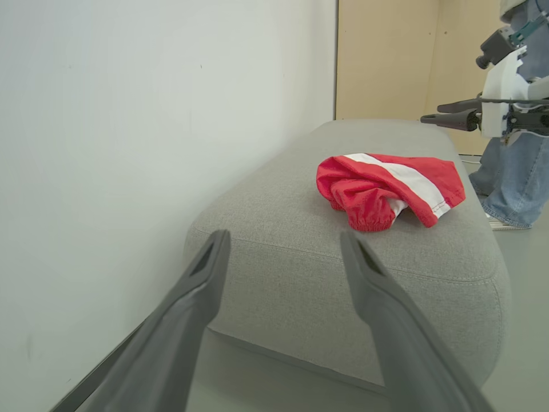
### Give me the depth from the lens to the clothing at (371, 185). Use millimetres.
445 millimetres.

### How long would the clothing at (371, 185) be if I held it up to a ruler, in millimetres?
close to 245 millimetres

